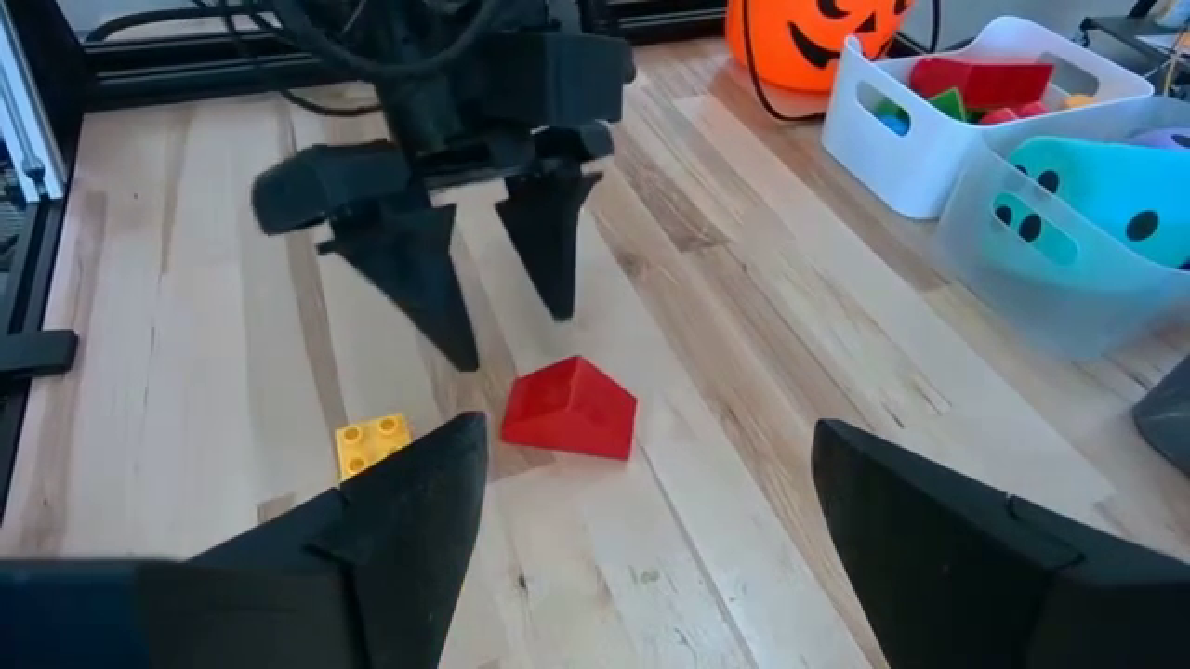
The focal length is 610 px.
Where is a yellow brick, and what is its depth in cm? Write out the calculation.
Position in the image: (369, 439)
Endpoints: (337, 456), (407, 432)
Size in the image = √((407 − 337)² + (456 − 432)²) = 74 px
Actual size ≈ 3.1 cm
Distance from the camera = focal length × actual size ÷ size in the image = 610 × 3.1 ÷ 74 = 25.6 cm
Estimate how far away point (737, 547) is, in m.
0.273
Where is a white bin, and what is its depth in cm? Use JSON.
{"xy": [906, 166], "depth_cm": 42.5}
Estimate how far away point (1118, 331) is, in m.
0.342
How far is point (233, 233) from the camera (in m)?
0.384
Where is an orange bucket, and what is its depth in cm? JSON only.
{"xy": [804, 28], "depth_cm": 50.1}
